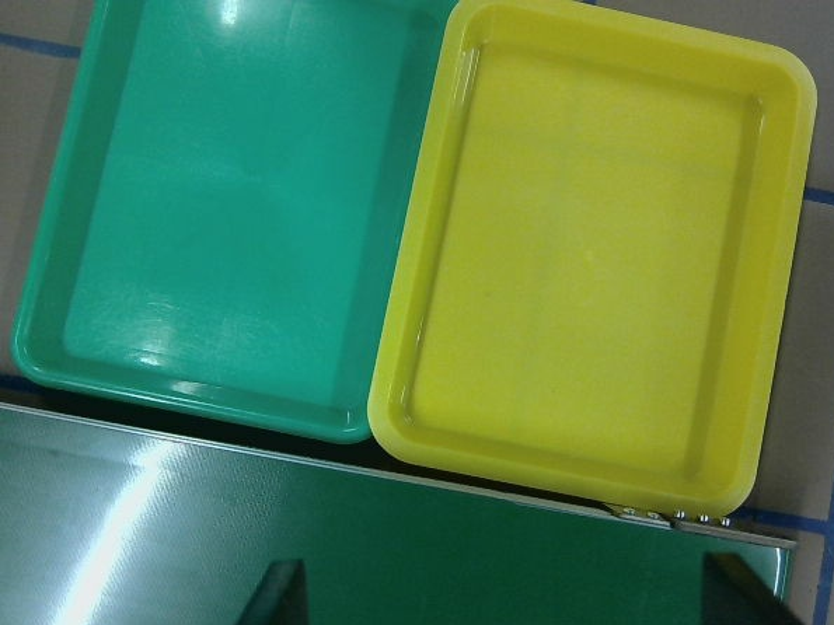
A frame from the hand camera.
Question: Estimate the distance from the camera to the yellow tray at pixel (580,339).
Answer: Depth: 46.0cm.

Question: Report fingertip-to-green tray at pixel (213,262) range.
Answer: About 36.1cm from the green tray at pixel (213,262).

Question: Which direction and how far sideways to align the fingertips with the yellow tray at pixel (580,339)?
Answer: From here, 7.8cm to the right.

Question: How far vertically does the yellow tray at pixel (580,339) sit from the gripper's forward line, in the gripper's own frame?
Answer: Go 2.2cm up.

